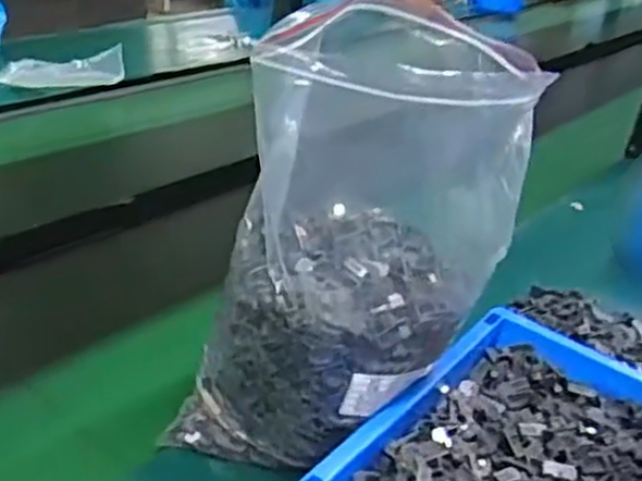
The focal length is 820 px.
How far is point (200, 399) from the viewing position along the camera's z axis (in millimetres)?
568

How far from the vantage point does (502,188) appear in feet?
1.724

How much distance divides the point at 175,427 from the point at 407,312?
188 mm

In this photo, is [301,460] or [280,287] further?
[301,460]

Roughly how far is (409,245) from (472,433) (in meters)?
0.139

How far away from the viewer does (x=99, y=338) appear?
68.1cm

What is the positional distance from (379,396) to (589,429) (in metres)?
0.181

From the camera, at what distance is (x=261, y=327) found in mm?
498

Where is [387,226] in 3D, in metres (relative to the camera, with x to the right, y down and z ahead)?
(0.047, -0.009, 0.588)

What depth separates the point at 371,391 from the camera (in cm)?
50.4

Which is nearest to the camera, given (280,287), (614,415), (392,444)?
(280,287)

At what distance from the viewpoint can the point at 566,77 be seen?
2756 mm

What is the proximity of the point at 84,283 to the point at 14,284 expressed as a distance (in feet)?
0.210

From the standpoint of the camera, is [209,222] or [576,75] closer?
[209,222]

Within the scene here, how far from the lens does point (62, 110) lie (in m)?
1.108

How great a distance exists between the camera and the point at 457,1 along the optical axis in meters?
2.307

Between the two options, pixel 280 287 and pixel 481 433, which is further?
pixel 481 433

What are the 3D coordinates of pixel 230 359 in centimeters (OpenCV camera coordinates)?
(-6.1, 8.0, 53.9)

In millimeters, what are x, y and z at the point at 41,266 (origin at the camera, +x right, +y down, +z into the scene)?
(-257, 23, 738)

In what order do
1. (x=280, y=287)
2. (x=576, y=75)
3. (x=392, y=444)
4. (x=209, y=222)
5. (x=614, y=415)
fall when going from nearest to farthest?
(x=280, y=287)
(x=392, y=444)
(x=614, y=415)
(x=209, y=222)
(x=576, y=75)

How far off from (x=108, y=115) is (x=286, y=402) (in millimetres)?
692

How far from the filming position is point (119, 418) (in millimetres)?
600

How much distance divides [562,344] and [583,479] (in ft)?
0.450
